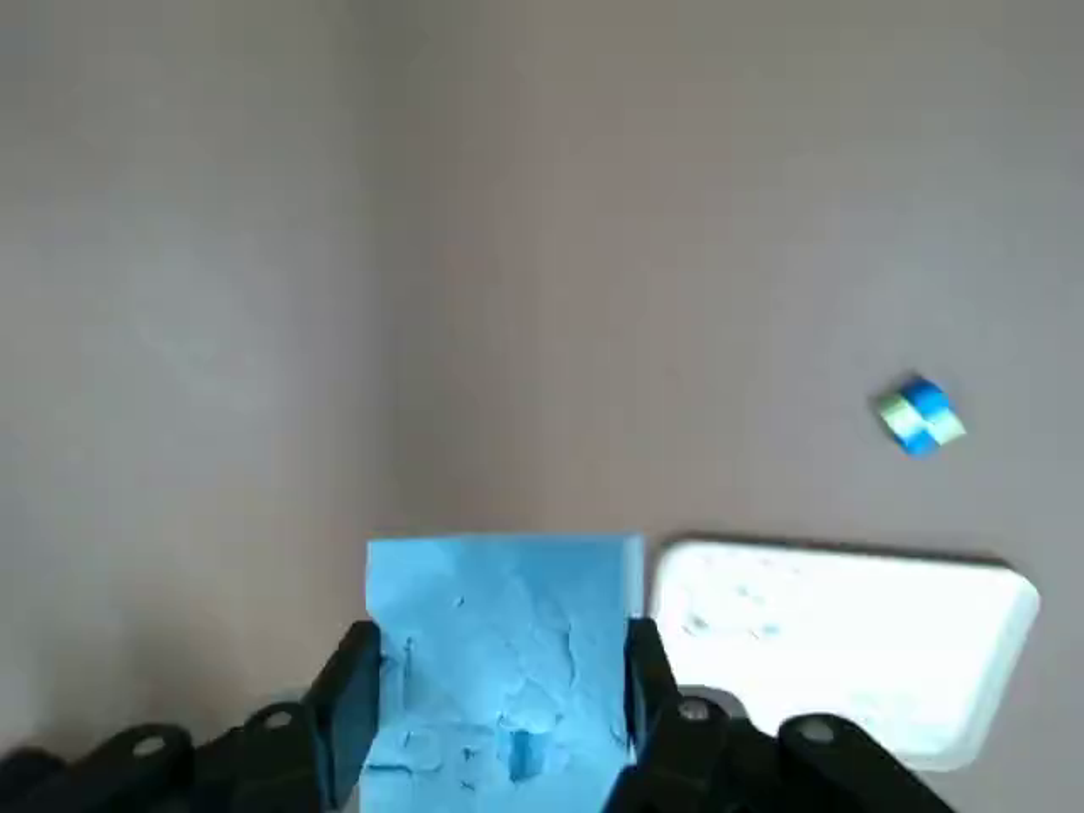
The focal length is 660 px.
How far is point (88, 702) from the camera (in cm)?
67.8
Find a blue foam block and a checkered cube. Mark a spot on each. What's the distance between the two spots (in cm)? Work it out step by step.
Blue foam block: pixel (502, 678), depth ≈ 13.6 cm
Checkered cube: pixel (917, 414), depth ≈ 47.3 cm
Offset across the image ≈ 28.5 cm
Depth offset = 47.3 − 13.6 = 33.7 cm
Distance = √(offset across the image² + depth offset²) = √(28.5² + 33.7²) = 44.1 cm
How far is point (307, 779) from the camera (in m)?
0.08
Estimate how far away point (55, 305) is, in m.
0.52
